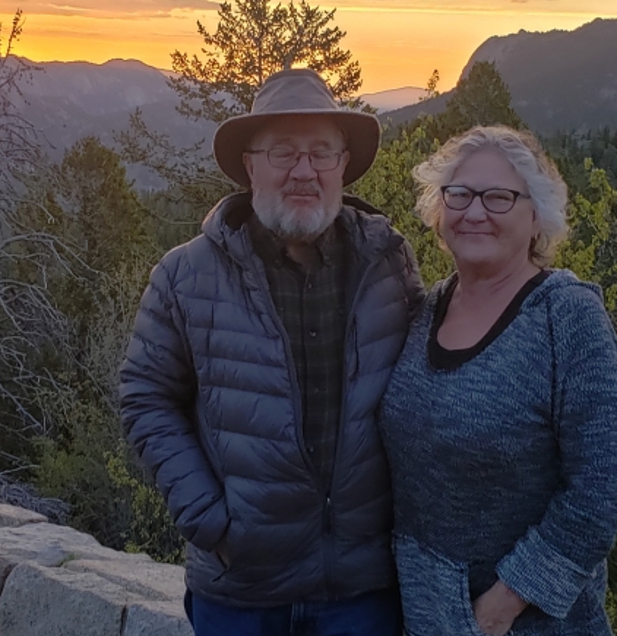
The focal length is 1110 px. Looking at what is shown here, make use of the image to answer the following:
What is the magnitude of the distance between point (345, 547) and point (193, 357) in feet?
1.78

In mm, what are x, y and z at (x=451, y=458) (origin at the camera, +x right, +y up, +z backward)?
(290, -285, -2304)

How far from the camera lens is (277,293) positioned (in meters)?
2.55

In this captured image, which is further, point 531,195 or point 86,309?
point 86,309

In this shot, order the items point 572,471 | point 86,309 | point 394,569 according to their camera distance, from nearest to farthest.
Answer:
point 572,471 < point 394,569 < point 86,309

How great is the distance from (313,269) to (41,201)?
47.5ft

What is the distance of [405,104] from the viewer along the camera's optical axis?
33.7 metres

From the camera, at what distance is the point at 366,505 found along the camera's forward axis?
252 centimetres

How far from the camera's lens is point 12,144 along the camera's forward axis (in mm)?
13168

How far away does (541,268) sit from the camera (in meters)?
2.46

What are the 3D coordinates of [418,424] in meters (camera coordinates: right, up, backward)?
(0.23, -0.22, -2.35)

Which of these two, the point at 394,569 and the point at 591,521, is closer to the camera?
the point at 591,521

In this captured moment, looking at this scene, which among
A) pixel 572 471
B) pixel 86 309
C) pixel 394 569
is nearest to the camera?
pixel 572 471

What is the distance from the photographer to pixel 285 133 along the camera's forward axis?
2.60 metres

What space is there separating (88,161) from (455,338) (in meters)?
19.8

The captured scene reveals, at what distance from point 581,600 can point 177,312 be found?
3.47 ft

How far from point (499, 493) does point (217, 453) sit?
0.64m

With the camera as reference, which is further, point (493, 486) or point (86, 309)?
point (86, 309)

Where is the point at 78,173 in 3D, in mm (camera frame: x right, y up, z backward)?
(-4490, 2817, -21274)

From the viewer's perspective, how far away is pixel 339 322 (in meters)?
2.55

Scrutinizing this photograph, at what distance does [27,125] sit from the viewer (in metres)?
13.0

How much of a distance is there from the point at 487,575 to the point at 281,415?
539 mm

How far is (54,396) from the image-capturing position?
1520 cm
